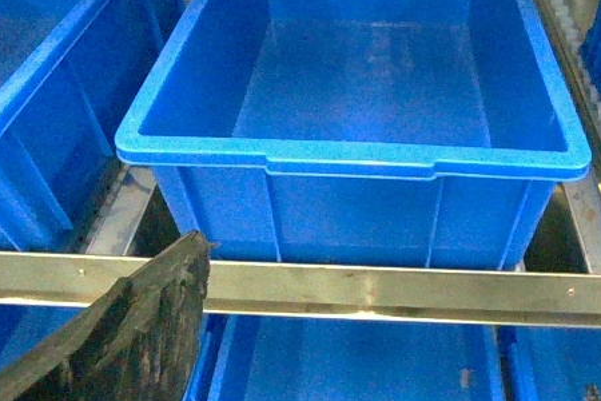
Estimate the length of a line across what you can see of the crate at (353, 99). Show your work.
Actual size ≈ 35.1 cm
Opposite edges: (146, 81), (568, 95)
Size in pixels = sqrt((568 - 146)^2 + (95 - 81)^2) = 422 px
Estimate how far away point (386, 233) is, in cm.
44.3
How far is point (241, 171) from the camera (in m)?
0.39
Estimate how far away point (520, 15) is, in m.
0.56
